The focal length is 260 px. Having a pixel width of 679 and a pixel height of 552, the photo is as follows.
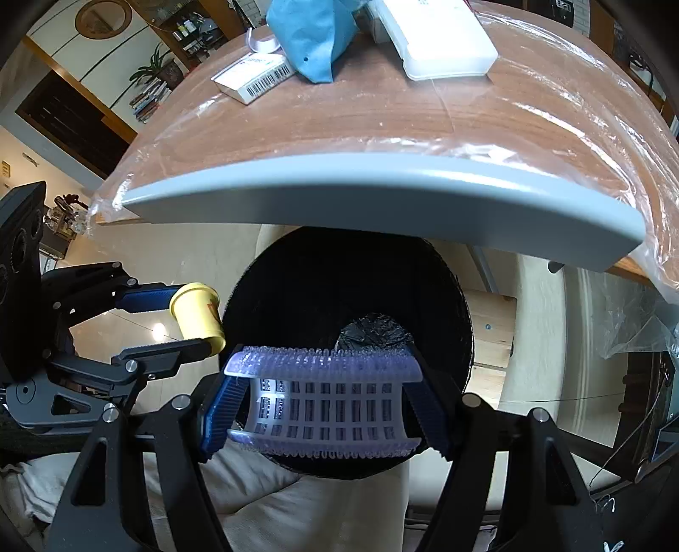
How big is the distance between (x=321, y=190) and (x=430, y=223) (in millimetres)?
42

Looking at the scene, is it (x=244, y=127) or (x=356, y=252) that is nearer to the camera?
(x=244, y=127)

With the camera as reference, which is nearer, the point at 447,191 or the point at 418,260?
the point at 447,191

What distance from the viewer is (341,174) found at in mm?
81

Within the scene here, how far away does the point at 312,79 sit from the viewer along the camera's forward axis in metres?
0.133

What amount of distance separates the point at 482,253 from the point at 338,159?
787 mm

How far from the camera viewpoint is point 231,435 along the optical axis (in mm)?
77

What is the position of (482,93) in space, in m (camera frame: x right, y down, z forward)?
(0.083, -0.104, 0.093)

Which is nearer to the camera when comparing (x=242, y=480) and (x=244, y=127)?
(x=244, y=127)

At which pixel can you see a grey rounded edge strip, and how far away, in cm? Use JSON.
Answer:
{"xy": [382, 187], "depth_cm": 7.9}

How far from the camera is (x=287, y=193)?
9.8cm

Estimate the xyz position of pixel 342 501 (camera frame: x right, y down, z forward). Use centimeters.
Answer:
(1.6, 23.8, 21.7)

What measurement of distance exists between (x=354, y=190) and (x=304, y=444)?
0.088 m

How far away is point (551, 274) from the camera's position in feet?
2.267

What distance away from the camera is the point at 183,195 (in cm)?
11.7

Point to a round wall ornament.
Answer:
(99, 18)

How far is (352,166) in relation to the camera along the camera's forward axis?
0.078 m

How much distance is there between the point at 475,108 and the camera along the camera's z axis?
0.092 metres

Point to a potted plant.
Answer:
[163,70]

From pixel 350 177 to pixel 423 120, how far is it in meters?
0.060

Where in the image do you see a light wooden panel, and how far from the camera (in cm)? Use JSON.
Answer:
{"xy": [487, 335], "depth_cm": 37.6}
